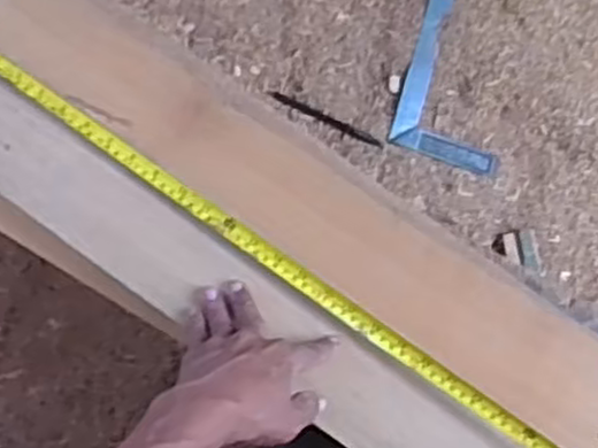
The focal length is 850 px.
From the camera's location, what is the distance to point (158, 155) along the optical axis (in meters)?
0.761

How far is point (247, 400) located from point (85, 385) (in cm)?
88.7

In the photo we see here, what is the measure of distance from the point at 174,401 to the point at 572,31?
0.713 m

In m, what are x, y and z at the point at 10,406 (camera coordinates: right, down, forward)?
(-0.459, 0.292, 1.384)

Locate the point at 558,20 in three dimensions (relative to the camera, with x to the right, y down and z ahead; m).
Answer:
(0.312, -0.245, 1.004)

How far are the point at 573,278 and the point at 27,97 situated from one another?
24.37 inches

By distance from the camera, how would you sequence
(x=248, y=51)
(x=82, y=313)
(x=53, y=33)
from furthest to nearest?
(x=82, y=313) > (x=248, y=51) > (x=53, y=33)

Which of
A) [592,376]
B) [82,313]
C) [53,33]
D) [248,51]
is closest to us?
[592,376]

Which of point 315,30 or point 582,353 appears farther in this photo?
point 315,30

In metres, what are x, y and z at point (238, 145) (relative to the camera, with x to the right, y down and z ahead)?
(-0.052, -0.069, 0.747)

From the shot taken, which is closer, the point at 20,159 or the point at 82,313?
the point at 20,159

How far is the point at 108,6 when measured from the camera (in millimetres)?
777

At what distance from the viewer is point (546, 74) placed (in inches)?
38.85

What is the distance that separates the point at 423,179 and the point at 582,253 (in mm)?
217

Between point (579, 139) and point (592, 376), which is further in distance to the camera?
point (579, 139)

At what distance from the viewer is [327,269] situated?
2.383 ft

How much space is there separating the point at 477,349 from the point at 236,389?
23.6 cm

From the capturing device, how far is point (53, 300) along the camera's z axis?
4.612ft

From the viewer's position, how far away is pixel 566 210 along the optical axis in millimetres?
1011

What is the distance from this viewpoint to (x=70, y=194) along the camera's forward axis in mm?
752

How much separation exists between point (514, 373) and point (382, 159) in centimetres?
33.6

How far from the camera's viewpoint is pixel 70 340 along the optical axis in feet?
4.586

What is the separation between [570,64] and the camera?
1.006 metres
